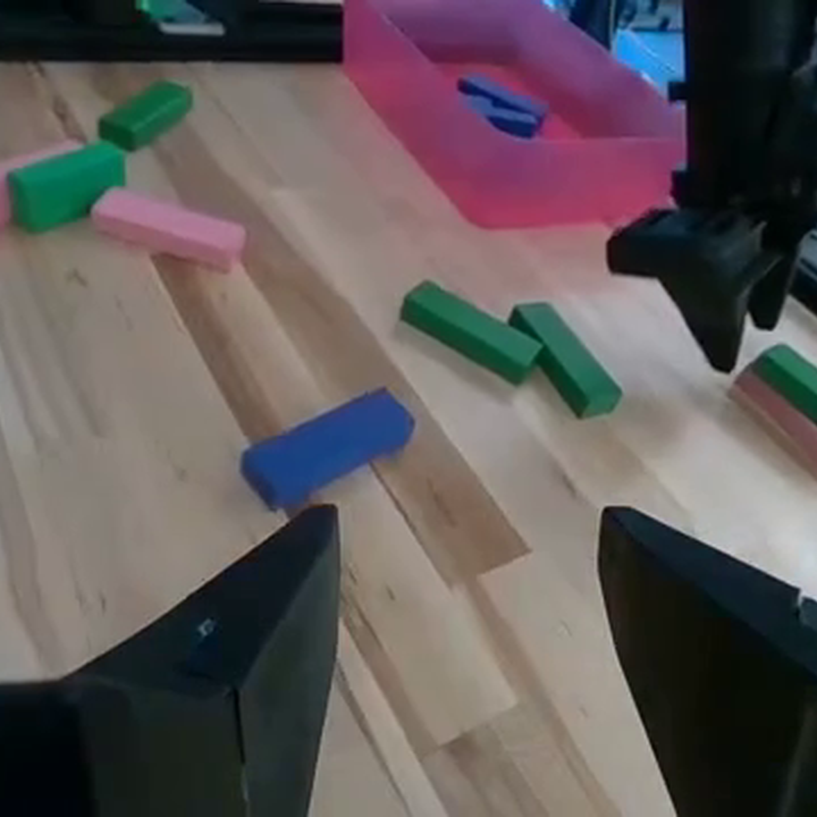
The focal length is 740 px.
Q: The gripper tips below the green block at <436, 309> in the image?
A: Yes.
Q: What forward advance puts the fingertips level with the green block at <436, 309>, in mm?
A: It's 282 mm.
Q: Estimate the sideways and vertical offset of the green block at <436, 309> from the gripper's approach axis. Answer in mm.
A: Go 3 mm to the left and 31 mm down.
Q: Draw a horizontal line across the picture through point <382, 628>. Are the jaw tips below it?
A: No.
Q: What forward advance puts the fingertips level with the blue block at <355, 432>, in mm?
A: It's 195 mm.
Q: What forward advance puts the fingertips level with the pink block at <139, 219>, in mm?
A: It's 293 mm.
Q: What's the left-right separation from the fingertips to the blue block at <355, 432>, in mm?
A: Just about 39 mm to the left.
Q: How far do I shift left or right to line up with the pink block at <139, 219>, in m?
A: About 0.156 m to the left, I think.
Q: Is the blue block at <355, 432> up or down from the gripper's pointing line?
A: In the tool frame, pointing straight at the blue block at <355, 432> requires the gripper to move down.
